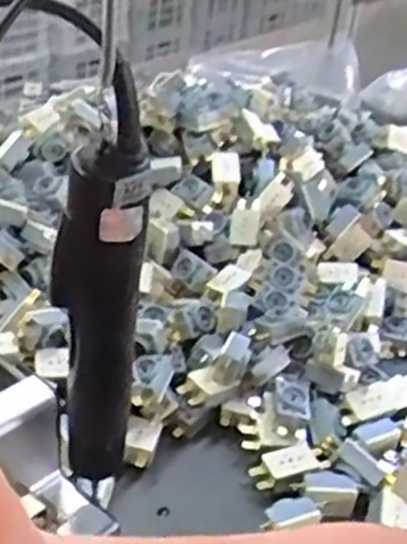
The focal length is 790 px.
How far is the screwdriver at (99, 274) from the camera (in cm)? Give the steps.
Edges: (116, 72), (76, 474)
Actual span parallel to the image plane ≈ 20.2 cm
Span in pixels = √((116 - 76)² + (474 - 72)²) = 404 px
Distance = focal length × actual span / span in pixels = 790 × 20.2 / 404 = 39.5 cm
